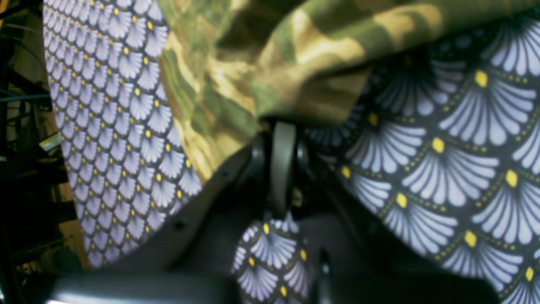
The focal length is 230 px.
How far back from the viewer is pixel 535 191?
3.41 inches

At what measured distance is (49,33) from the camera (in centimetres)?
39.9

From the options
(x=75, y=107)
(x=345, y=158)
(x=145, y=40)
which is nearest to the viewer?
(x=345, y=158)

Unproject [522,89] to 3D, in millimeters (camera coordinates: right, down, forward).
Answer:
(98, -26, 88)

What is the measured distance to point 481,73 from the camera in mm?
95

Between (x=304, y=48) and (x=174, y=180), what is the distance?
0.173 meters

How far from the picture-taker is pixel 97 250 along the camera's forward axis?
30.7 cm

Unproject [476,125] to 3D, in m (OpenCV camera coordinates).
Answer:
(0.086, -0.012, 0.096)

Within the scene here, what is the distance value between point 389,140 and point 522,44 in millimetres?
60

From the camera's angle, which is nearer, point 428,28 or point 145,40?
point 428,28

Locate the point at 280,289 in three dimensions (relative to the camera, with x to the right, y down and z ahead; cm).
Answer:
(0.5, 9.4, 15.9)

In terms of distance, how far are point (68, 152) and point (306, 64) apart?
426mm

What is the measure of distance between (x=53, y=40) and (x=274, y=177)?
52.3cm

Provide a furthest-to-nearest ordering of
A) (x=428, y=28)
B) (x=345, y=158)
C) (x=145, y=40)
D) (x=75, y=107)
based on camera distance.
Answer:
(x=75, y=107)
(x=145, y=40)
(x=345, y=158)
(x=428, y=28)

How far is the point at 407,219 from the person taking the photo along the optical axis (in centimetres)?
11.1

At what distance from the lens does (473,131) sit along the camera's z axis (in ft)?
0.316

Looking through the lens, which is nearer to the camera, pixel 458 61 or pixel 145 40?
pixel 458 61

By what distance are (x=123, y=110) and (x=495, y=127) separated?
0.311m

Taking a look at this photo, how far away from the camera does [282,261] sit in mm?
158

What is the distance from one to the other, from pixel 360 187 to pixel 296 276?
77 mm

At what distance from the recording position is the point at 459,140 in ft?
0.326

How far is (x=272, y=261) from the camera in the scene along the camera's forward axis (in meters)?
0.162

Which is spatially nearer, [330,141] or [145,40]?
[330,141]
